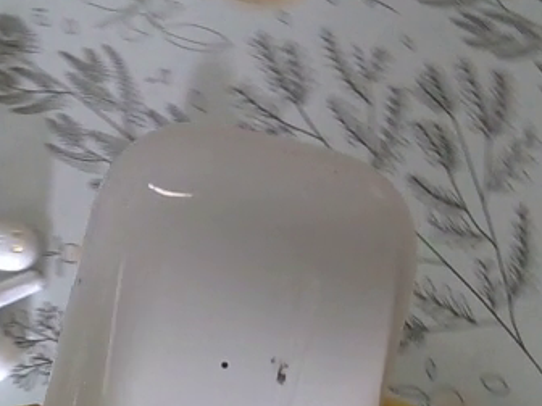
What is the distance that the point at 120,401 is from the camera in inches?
2.94

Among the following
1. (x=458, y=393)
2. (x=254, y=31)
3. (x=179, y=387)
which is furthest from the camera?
(x=254, y=31)

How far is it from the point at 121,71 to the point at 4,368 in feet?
0.301

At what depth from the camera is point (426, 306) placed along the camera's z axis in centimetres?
17.5

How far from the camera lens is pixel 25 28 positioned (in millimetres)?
189

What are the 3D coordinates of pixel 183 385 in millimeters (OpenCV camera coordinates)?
(-11, 22, 75)

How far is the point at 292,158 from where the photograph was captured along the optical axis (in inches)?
3.25

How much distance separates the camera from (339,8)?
0.194 meters

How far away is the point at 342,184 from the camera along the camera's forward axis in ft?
0.267

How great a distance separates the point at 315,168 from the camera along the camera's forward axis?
0.082 m

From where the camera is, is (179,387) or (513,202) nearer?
(179,387)

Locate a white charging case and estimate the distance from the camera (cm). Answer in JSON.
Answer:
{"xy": [228, 347], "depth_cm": 7.6}

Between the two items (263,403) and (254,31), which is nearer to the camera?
(263,403)

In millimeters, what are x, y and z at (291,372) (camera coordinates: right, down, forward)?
(2, 20, 76)

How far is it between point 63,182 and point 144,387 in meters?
0.117

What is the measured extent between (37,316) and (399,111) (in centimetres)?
11.8

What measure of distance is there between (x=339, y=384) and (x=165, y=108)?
4.91 inches

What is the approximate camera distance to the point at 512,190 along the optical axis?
0.183 metres
